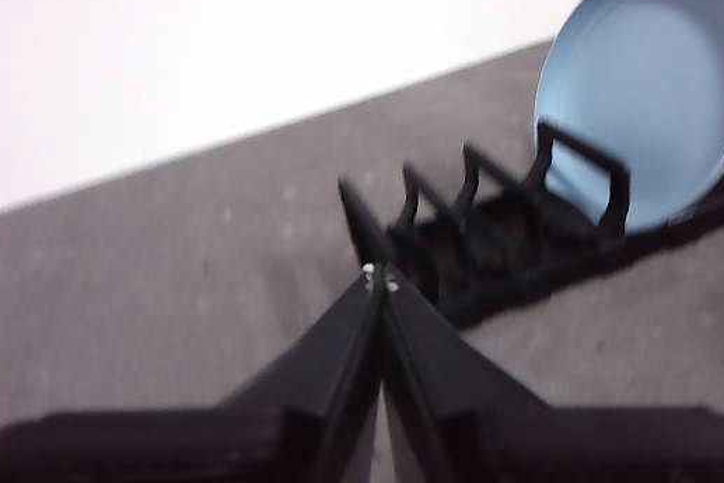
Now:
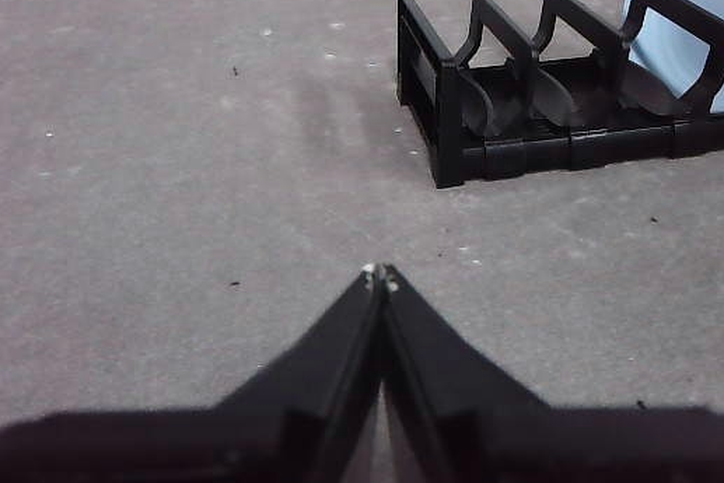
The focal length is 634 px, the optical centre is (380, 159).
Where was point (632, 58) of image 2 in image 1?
[550, 187]
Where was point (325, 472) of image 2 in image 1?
on the gripper
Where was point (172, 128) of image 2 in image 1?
[158, 343]
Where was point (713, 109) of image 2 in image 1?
[628, 229]
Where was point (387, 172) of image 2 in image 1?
hidden
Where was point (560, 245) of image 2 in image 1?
hidden
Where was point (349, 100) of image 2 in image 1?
[315, 274]
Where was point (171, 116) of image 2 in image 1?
[155, 331]
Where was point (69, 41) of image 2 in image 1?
[45, 265]
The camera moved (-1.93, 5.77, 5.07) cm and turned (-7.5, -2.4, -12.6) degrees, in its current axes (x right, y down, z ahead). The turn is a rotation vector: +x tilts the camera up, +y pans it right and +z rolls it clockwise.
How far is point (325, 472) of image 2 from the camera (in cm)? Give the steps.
Same point in image 1: it moves with the camera, so can't triangulate
Estimated depth ≈ 7.4 cm
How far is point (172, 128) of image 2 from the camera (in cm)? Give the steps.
Same point in image 1: (158, 343)
Lens distortion: small
Without the rotation = (158, 343) rotated by (7.5, 2.4, 12.6) degrees = (168, 207)
Shift in y = 207 − 128 = 79 px
Pixels from centre = 207 − 159 = 48 px
Depth = (focal length × move down − pixels from centre × move ahead) / shift = (634 × 5.77 − 48 × 5.07) / 79 = (3658.18 − 243.36) / 79 = 3414.82 / 79 = 43.2 cm
